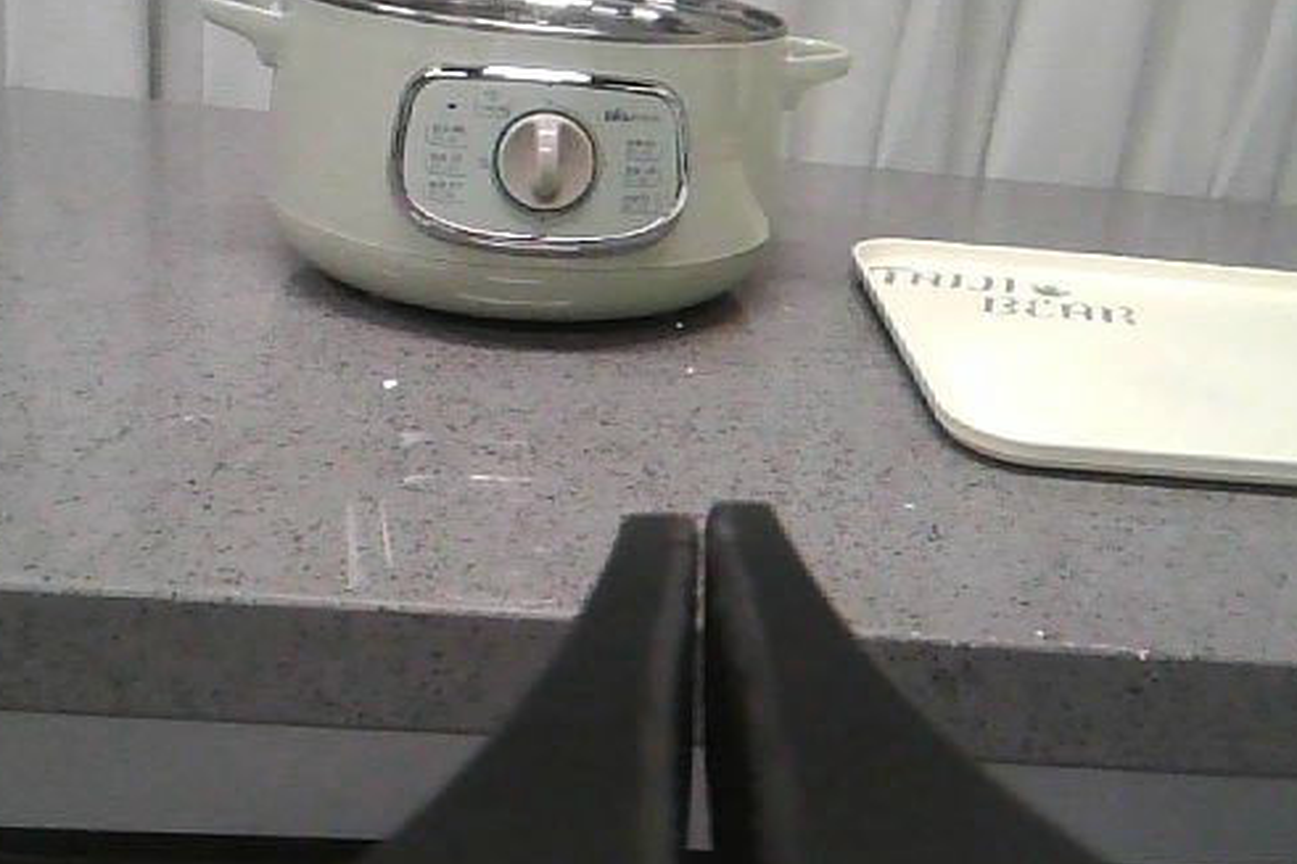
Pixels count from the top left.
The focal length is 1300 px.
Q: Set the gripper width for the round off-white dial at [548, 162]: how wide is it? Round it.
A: Around 4 cm, I'd say.
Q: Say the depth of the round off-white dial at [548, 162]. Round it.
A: Estimated at 51 cm.
